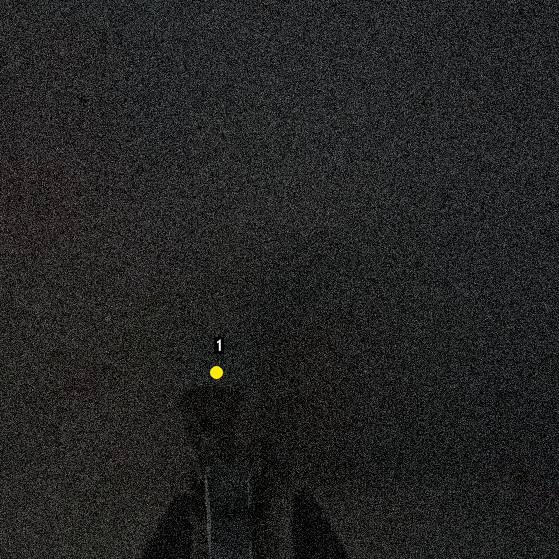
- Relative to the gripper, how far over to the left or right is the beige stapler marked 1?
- 0.4 cm left
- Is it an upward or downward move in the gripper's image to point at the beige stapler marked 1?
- Up
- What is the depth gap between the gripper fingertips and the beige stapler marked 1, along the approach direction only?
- 0.6 cm
